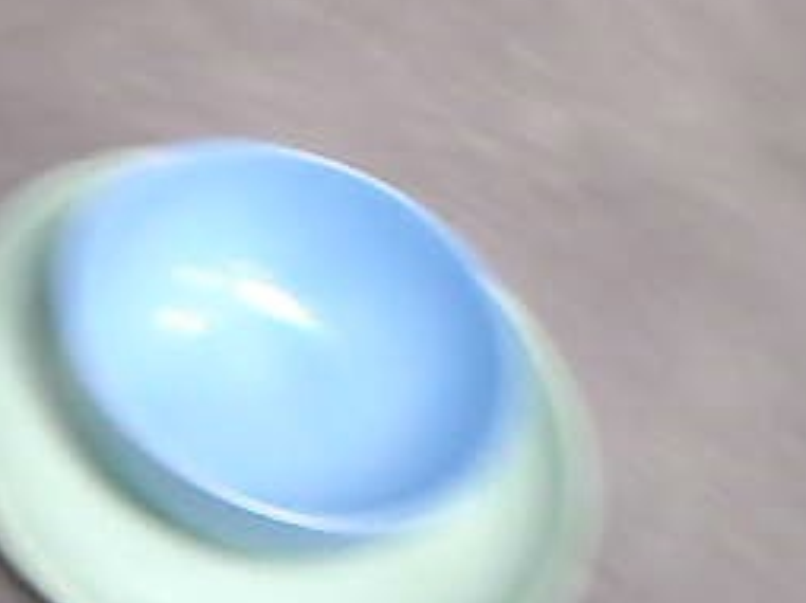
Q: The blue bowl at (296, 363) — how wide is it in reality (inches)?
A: 5.4 in
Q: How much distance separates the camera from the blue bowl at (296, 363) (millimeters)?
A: 466 mm
